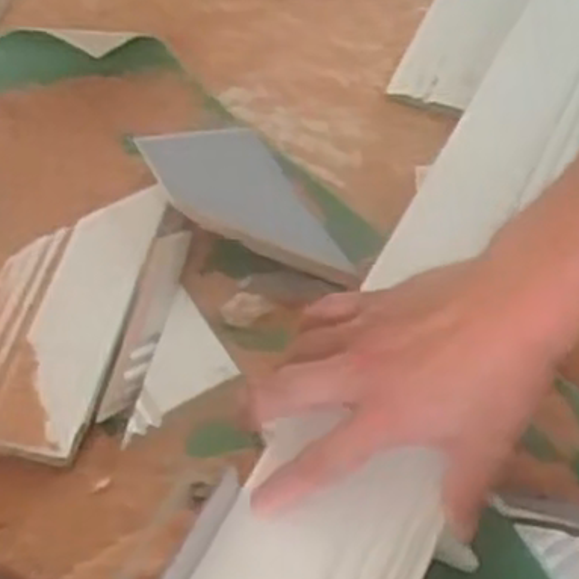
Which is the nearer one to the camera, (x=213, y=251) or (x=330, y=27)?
(x=213, y=251)

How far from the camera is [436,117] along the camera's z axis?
0.844 m

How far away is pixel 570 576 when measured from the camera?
0.612m

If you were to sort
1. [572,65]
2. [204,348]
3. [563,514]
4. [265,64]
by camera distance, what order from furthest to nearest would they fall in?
[265,64] > [572,65] > [204,348] > [563,514]

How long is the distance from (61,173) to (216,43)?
0.634 ft

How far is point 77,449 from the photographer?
2.159ft

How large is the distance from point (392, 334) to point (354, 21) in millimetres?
497

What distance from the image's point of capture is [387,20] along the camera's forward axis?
935 mm

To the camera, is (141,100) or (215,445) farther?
(141,100)

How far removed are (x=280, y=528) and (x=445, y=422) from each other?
98mm

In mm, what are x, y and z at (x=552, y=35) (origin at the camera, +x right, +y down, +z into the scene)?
(200, -193, 788)

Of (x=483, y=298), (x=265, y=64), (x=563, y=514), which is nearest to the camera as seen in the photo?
(x=483, y=298)

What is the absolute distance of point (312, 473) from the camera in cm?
51.9

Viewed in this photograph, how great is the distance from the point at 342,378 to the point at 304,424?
0.036 meters

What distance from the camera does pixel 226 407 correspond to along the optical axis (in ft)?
2.208

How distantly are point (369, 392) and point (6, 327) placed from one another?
0.964ft

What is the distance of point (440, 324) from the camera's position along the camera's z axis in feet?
1.617

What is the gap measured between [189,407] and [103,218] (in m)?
0.161

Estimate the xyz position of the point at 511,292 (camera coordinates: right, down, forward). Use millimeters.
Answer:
(99, 1, 469)

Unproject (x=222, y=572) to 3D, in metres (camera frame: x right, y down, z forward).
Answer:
(-0.032, 0.136, 0.516)

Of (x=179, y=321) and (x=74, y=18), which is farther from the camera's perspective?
(x=74, y=18)

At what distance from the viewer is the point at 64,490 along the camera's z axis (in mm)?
645

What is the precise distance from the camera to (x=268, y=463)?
55.2cm
